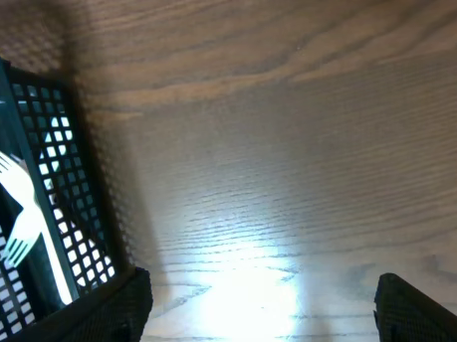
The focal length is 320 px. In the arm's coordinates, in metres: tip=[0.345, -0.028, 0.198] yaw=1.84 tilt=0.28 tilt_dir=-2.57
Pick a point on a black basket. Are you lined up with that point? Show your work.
Black basket: at (10, 108)
Going straight down, the gripper lands at: (281, 179)
Offset right in the image ≈ -0.189 m
Offset up in the image ≈ 0.060 m
Image right, in the arm's axes = (cos(yaw), sin(yaw)) = (cos(1.84), sin(1.84)) = (-0.266, 0.964)
Image up, in the arm's axes = (-sin(yaw), cos(yaw)) = (-0.964, -0.266)
Move = offset right × image right + offset up × image up = -0.189 × (-0.266, 0.964) + 0.060 × (-0.964, -0.266) = (-0.008, -0.198) m
Goal = tip + move = (0.345, -0.028) + (-0.008, -0.198) = (0.337, -0.226) m
Length of the move = √((-0.008)² + (-0.198)²) = 0.198 m
Lined up (within 0.02 m)? 0.198 ≥ 0.02, so no
